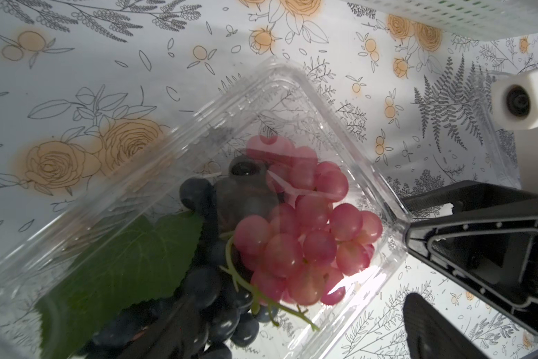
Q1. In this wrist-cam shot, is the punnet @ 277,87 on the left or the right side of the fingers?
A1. left

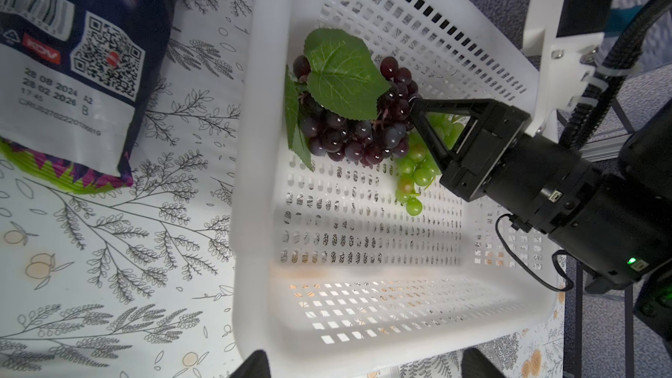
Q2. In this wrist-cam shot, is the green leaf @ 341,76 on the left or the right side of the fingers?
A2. left

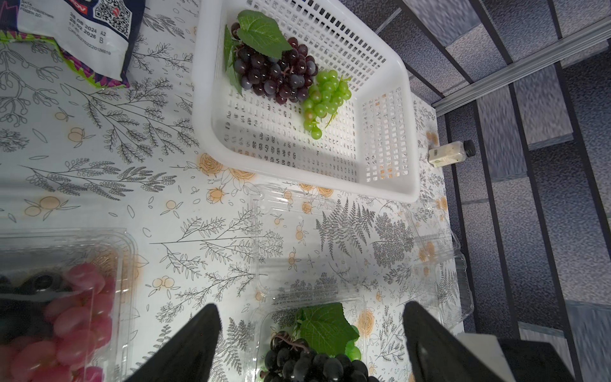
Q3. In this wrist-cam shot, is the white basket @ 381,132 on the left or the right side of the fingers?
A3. right

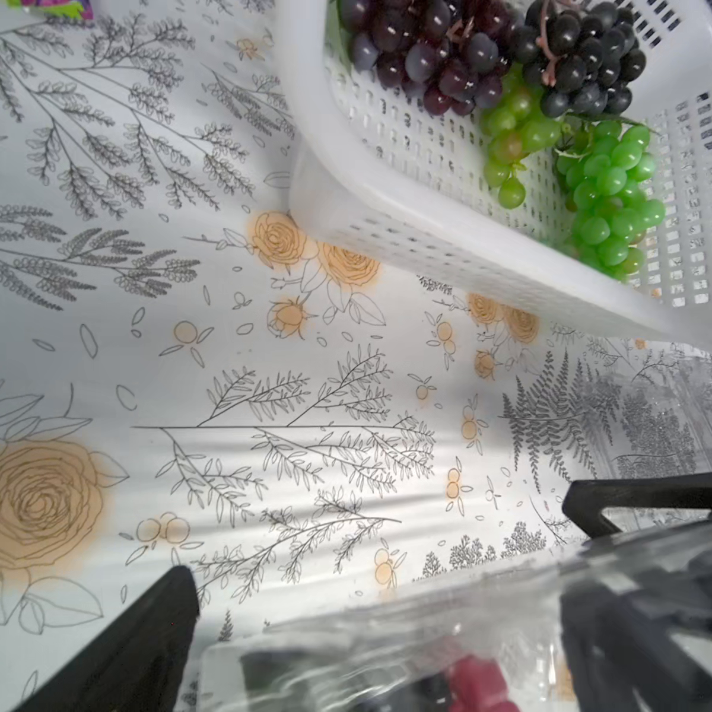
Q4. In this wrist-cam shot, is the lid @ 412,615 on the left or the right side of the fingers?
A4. right

